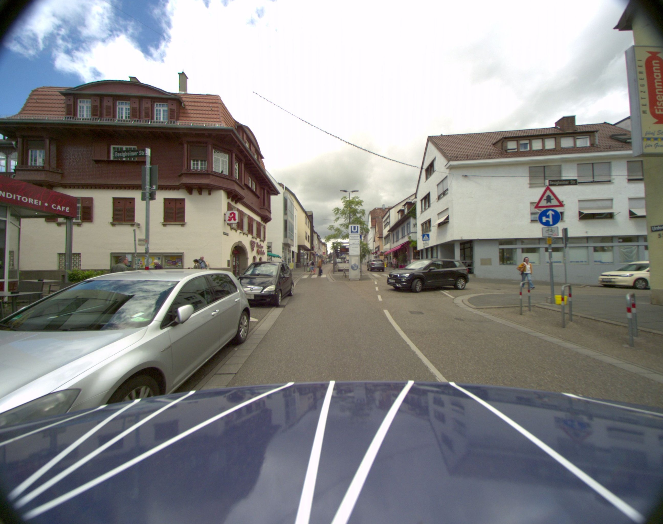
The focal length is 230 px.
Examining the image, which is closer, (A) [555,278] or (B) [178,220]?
(B) [178,220]

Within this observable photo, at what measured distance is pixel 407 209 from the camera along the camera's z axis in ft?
111

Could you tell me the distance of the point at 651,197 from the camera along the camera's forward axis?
21.9 feet

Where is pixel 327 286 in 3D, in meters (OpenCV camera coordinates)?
(-0.36, 1.39, 14.69)

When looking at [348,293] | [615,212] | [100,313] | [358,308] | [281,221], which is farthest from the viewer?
[281,221]

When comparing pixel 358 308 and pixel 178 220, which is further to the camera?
pixel 178 220

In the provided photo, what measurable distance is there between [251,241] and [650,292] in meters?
20.4

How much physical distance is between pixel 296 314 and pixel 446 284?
7746mm

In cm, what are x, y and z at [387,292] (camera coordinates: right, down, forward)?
(282, 141, 1199)

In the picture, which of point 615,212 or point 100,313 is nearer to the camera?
point 100,313

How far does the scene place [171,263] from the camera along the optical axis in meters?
14.3

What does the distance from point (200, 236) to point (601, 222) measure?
2775 centimetres

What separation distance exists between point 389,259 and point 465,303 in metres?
37.1

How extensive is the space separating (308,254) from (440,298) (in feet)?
157

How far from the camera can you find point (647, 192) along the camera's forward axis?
6.78 meters

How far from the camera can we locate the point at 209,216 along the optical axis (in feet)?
47.3

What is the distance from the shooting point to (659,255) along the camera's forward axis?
6531 millimetres

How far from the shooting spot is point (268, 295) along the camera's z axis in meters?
7.99

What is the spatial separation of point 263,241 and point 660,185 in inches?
879

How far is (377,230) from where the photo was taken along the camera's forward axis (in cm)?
5911

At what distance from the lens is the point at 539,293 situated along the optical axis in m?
11.8

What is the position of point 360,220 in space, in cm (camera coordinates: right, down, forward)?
(239, -377, 1990)

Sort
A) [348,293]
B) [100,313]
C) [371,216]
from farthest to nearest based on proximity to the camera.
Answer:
[371,216]
[348,293]
[100,313]
